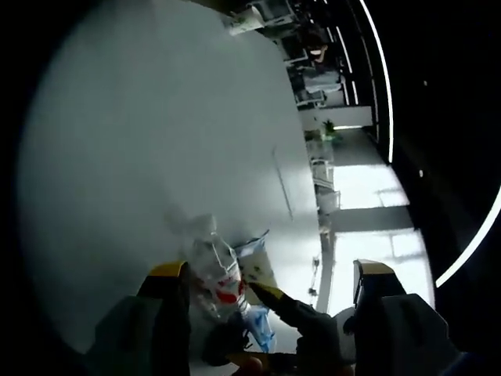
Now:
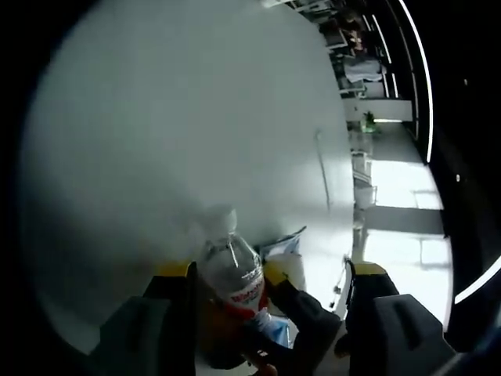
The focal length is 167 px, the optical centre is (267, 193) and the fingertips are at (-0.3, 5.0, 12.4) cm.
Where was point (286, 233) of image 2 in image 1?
[253, 235]
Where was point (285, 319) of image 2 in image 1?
[262, 308]
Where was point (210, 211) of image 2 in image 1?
[193, 219]
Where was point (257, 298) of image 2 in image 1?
[237, 284]
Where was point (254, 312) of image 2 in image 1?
[236, 296]
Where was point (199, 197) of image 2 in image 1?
[182, 207]
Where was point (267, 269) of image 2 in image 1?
[242, 263]
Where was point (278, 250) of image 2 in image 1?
[248, 251]
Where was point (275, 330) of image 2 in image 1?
[257, 319]
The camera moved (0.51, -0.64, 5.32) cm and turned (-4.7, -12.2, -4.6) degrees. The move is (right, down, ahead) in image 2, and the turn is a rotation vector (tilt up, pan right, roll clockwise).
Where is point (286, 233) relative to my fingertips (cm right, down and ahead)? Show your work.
Same point in image 1: (253, 235)
Lens distortion: too large to triangulate
Depth: about 29.2 cm
Right of the camera = (x - centre x) * depth / focal length = (286 - 267) * 29.2 / 167 = 3.3 cm
Down from the camera = (y - centre y) * depth / focal length = (233 - 193) * 29.2 / 167 = 7.0 cm
Offset = (right, down, depth) - fingertips = (3.3, 7.0, 29.2) - (-0.3, 5.0, 12.4) = (3.6, 2.0, 16.8) cm
Is that point where the fingertips would close? no
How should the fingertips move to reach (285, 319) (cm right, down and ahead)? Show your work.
Same point in image 1: (262, 308)
Lens distortion: too large to triangulate
Depth: about 18.4 cm
Right of the camera: about 2.6 cm
Down from the camera: about 17.8 cm
Offset = (right, down, depth) - fingertips = (2.6, 17.8, 18.4) - (-0.3, 5.0, 12.4) = (2.9, 12.8, 6.0) cm
Is that point where the fingertips would close? no
